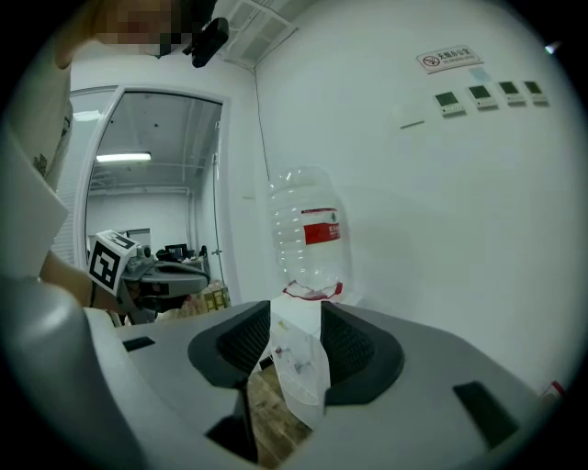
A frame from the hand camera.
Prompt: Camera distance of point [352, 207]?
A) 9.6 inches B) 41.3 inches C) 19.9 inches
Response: C

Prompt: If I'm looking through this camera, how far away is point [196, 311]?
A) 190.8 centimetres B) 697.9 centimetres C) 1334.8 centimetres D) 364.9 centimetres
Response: A

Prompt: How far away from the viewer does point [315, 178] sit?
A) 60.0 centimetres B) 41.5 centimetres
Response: B

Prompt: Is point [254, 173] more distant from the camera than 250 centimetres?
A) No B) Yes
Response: A

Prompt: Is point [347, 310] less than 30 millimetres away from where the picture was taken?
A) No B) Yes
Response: A

